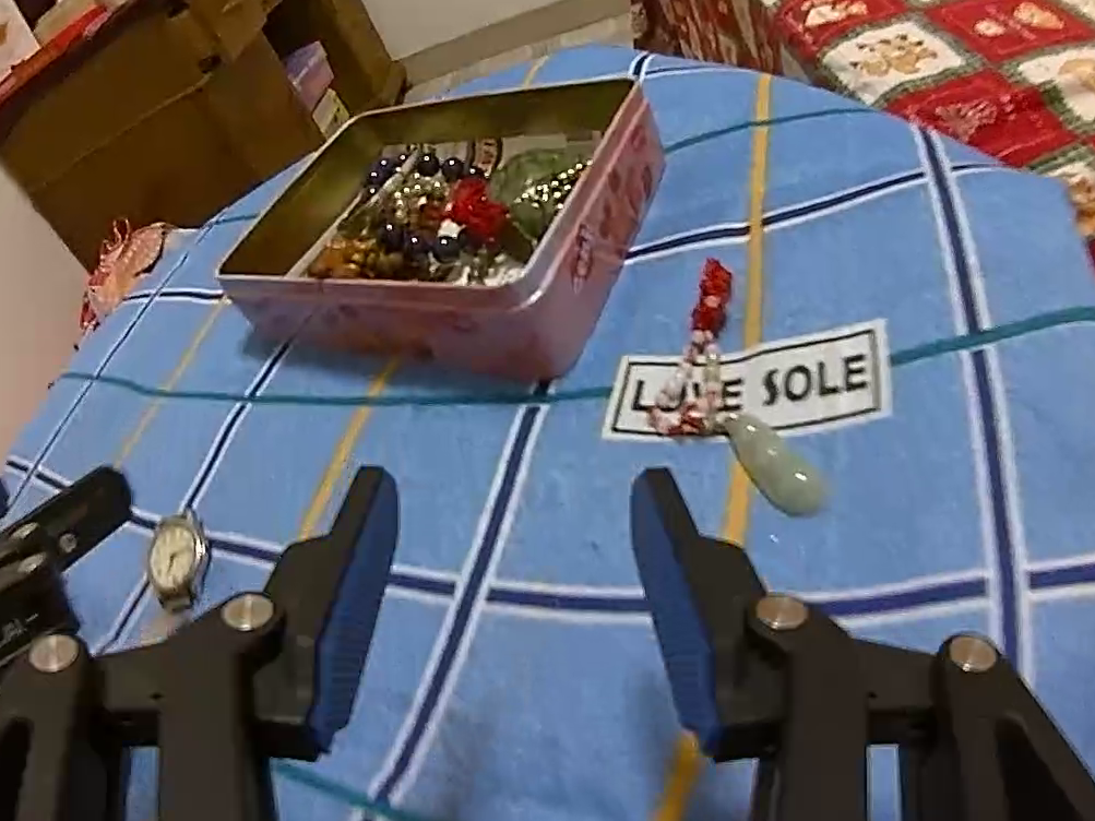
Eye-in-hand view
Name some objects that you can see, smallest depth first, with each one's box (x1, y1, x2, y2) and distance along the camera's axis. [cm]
green jade pendant: [713, 413, 826, 515], 18.2 cm
red beaded jewelry: [650, 259, 733, 436], 22.1 cm
pink metal tin box: [219, 80, 664, 381], 24.0 cm
silver wristwatch: [146, 508, 211, 612], 25.2 cm
red beaded jewelry: [447, 178, 509, 243], 32.2 cm

